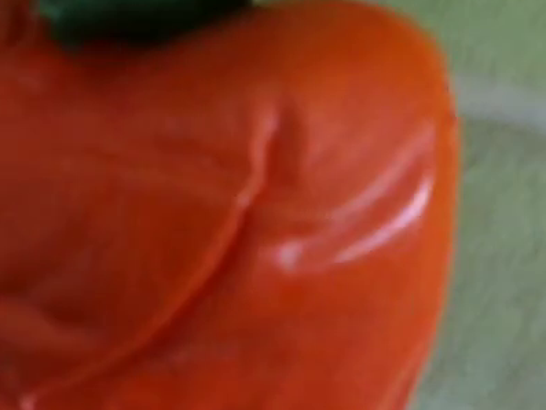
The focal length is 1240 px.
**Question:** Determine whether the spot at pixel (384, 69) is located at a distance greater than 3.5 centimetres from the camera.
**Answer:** Yes.

